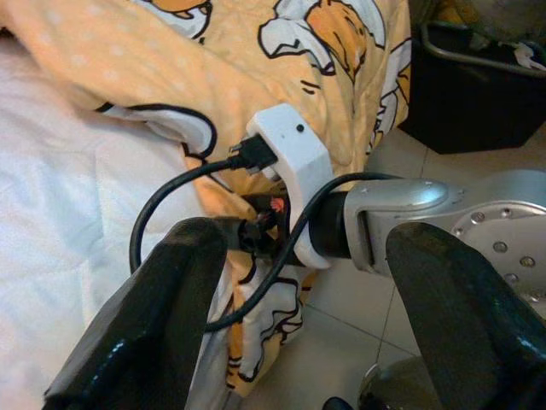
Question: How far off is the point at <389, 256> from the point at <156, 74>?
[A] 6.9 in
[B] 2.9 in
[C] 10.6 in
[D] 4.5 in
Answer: C

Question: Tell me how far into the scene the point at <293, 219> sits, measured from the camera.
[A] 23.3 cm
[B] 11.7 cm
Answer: A

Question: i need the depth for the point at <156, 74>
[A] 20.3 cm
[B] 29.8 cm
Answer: B

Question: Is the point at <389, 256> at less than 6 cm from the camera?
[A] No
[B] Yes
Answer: A

